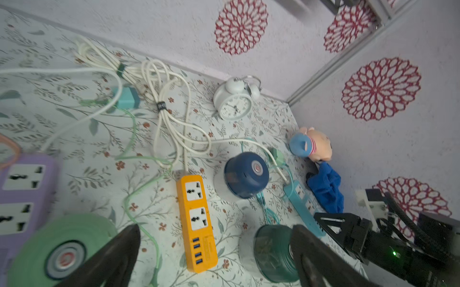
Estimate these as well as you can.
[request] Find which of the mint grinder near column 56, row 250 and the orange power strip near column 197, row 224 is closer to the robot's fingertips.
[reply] the mint grinder
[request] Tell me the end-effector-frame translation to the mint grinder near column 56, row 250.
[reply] left 14.7 cm, then down 6.1 cm, then forward 2.6 cm
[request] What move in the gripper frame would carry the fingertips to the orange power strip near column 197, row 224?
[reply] left 4.0 cm, then down 17.2 cm, then forward 13.8 cm
